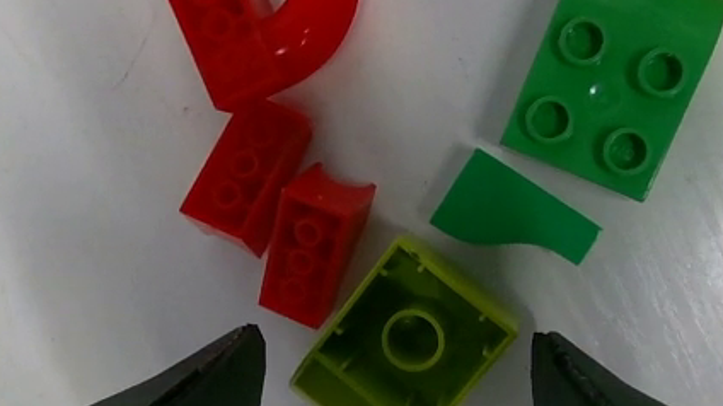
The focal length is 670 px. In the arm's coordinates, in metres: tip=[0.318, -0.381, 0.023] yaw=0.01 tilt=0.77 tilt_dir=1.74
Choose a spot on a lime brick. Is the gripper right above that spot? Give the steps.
Lime brick: at (411, 335)
Going straight down, the gripper lands at: (395, 346)
Gap right in the image ≈ 0.004 m
Gap up in the image ≈ 0.004 m
Image right, in the arm's axes = (cos(yaw), sin(yaw)) = (cos(0.01), sin(0.01)) = (1.000, 0.010)
Image up, in the arm's axes = (-sin(yaw), cos(yaw)) = (-0.010, 1.000)
Move = gap right × image right + gap up × image up = 0.004 × (1.000, 0.010) + 0.004 × (-0.010, 1.000) = (0.004, 0.004) m
Goal = tip + move = (0.318, -0.381) + (0.004, 0.004) = (0.322, -0.377) m
Length of the move = √(0.004² + 0.004²) = 0.006 m
Lined up (within 0.02 m)? 0.006 < 0.02, so yes
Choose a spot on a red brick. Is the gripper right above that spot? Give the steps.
Red brick: at (318, 246)
Going straight down, the gripper lands at: (395, 346)
Gap right in the image ≈ -0.017 m
Gap up in the image ≈ 0.022 m
Image right, in the arm's axes = (cos(yaw), sin(yaw)) = (cos(0.01), sin(0.01)) = (1.000, 0.010)
Image up, in the arm's axes = (-sin(yaw), cos(yaw)) = (-0.010, 1.000)
Move = gap right × image right + gap up × image up = -0.017 × (1.000, 0.010) + 0.022 × (-0.010, 1.000) = (-0.017, 0.022) m
Goal = tip + move = (0.318, -0.381) + (-0.017, 0.022) = (0.301, -0.359) m
Length of the move = √((-0.017)² + 0.022²) = 0.028 m
Lined up (within 0.02 m)? 0.028 ≥ 0.02, so no
